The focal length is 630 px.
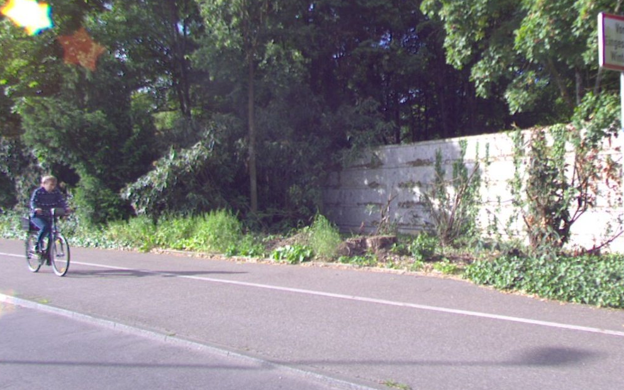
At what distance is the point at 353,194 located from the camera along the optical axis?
1963 cm

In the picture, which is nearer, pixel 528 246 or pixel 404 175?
pixel 528 246

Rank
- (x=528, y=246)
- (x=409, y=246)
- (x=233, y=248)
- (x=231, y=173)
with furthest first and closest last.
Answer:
(x=231, y=173), (x=233, y=248), (x=409, y=246), (x=528, y=246)

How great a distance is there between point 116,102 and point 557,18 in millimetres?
13651

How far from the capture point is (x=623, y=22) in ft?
21.9

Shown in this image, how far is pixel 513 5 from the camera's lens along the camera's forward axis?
7.67 metres

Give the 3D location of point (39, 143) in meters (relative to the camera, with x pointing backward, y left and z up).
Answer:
(-20.35, 8.37, 1.58)

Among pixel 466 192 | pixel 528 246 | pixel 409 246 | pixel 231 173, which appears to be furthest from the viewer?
pixel 231 173

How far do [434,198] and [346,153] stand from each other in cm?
438

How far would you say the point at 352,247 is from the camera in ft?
32.6

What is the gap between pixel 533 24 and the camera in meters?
7.57

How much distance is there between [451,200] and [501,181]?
1429 millimetres

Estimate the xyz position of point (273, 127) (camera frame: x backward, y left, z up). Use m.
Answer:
(-19.12, 1.11, 1.99)

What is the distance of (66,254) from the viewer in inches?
412

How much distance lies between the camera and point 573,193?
9933 mm

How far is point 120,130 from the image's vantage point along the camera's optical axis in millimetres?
18011

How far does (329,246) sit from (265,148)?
9.13 meters

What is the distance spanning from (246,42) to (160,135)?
548 centimetres

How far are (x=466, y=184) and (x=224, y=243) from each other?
6763 millimetres

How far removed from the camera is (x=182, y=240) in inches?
493

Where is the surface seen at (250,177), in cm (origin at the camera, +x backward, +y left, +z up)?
(-2175, 207, 60)

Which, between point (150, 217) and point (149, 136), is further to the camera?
point (149, 136)

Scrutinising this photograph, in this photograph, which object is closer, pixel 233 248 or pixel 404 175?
pixel 233 248
